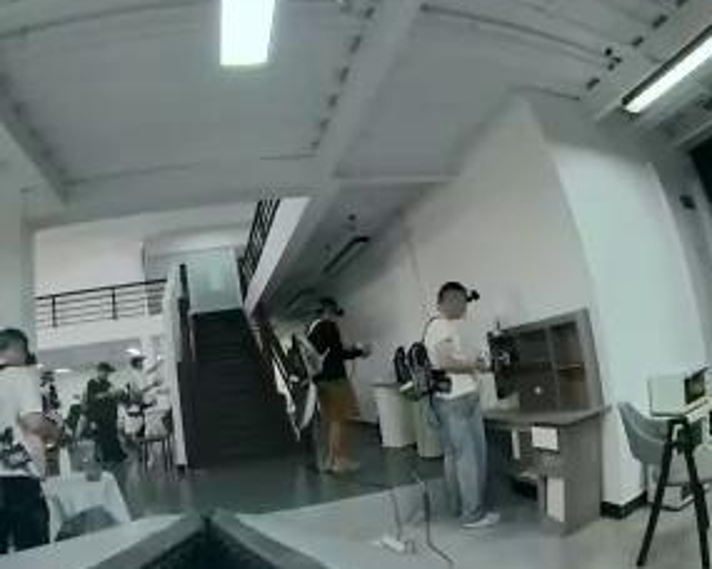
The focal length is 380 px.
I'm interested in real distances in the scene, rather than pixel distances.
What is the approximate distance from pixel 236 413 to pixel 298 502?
2.372 meters

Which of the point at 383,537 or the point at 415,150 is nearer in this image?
the point at 383,537

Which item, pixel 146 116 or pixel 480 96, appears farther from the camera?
pixel 480 96

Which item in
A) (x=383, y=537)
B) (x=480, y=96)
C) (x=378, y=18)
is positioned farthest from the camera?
(x=480, y=96)

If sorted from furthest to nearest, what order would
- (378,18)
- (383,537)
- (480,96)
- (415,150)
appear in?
(415,150)
(480,96)
(383,537)
(378,18)

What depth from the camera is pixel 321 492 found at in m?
2.842

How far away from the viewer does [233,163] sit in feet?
9.539

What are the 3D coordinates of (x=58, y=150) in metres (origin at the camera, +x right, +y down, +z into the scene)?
(-1.973, -1.027, 2.048)

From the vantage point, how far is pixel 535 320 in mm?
2997

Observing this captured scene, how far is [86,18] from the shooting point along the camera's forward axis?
1.333 metres

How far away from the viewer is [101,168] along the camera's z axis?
240.7cm

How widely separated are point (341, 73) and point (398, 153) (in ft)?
3.917

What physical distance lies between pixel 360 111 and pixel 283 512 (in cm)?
278.6

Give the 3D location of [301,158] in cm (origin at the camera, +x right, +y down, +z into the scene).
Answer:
(-41.2, -104.7, 312.3)

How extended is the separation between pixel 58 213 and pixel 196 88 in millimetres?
1505

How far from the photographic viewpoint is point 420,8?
6.598ft

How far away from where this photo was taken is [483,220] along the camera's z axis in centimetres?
344.3

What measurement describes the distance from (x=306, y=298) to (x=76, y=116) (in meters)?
4.318

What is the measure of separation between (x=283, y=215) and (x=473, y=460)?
2958 mm

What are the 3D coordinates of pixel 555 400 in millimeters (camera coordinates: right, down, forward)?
(1468, 777, 2737)

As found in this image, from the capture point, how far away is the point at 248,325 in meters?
5.361

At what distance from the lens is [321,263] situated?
542.1 centimetres

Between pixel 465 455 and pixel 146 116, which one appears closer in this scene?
pixel 146 116
